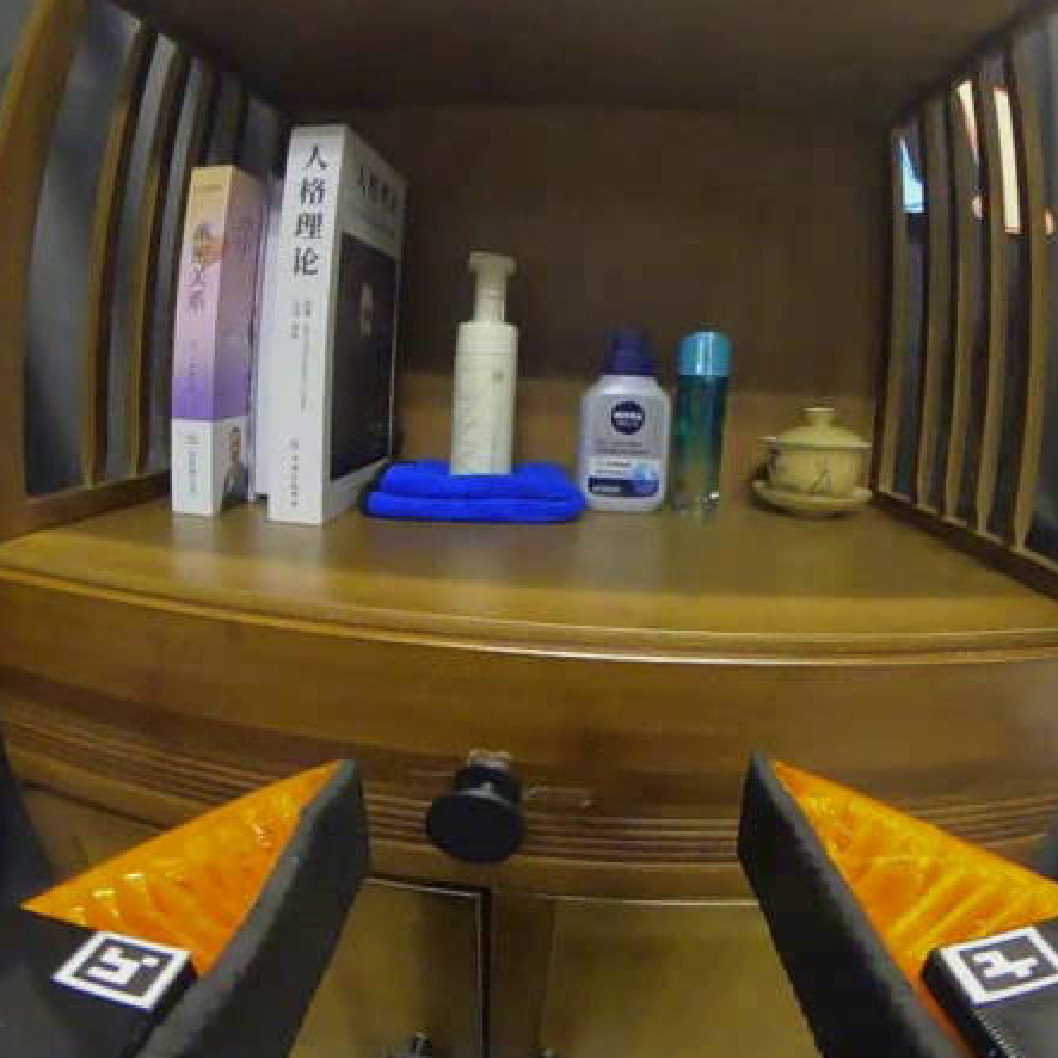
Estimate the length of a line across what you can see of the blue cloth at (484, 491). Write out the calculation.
Physical span ≈ 13.0 cm
Opposite edges: (371, 491), (579, 491)
Apparent span = 579 - 371 = 208 px
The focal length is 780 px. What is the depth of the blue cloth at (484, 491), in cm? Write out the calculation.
Depth = focal length · physical span / apparent span = 780 · 13.0 / 208 = 48.8 cm
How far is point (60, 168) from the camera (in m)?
0.762
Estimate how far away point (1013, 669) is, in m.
0.277
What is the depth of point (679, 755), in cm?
29.3
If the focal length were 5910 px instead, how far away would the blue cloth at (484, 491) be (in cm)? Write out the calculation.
Depth = focal length · physical span / apparent span = 5910 · 13.0 / 208 = 369.4 cm
